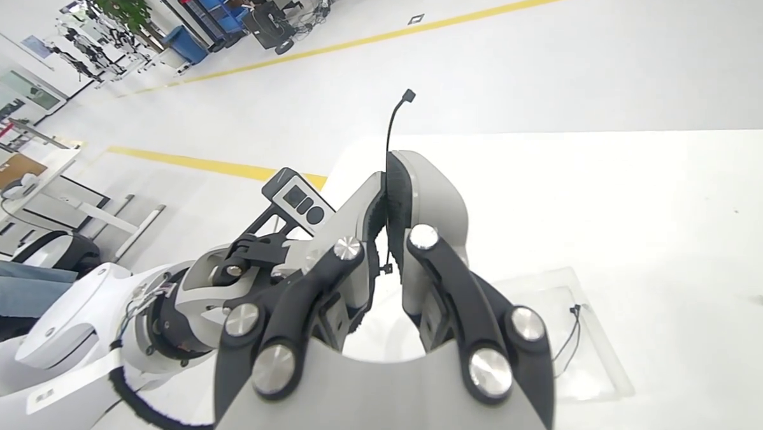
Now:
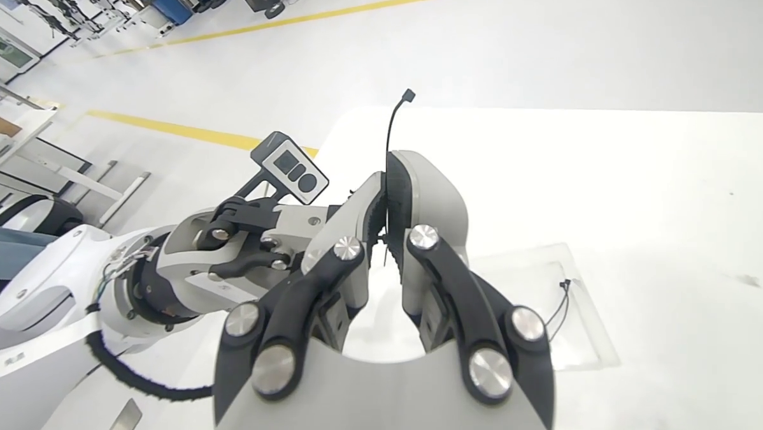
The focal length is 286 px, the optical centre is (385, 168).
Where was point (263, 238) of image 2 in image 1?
[273, 273]
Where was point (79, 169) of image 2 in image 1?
[98, 204]
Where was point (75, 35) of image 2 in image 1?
[99, 77]
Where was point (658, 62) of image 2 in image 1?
[660, 77]
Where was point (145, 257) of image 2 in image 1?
[164, 293]
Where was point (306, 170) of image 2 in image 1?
[313, 203]
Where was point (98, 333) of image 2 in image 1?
[120, 369]
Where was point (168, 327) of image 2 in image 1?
[183, 362]
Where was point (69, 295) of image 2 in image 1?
[92, 332]
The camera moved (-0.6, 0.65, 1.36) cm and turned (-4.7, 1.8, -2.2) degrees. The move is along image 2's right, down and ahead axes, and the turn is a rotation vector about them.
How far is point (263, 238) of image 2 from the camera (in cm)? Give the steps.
Match in image 1: (273, 273)
Lens distortion: small
With the camera's turn undone = (273, 273) rotated by (4.7, -1.8, 2.2) degrees = (262, 244)
Disparity in y = 244 - 238 = 6 px, too small to triangulate
Estimated depth ≈ 14.9 cm
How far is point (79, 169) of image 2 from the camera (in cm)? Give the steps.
Match in image 1: (98, 204)
Lens distortion: small
With the camera's turn undone = (98, 204) rotated by (4.7, -1.8, 2.2) degrees = (80, 170)
Disparity in x = 80 - 79 = 1 px, too small to triangulate
Estimated depth ≈ 268.5 cm
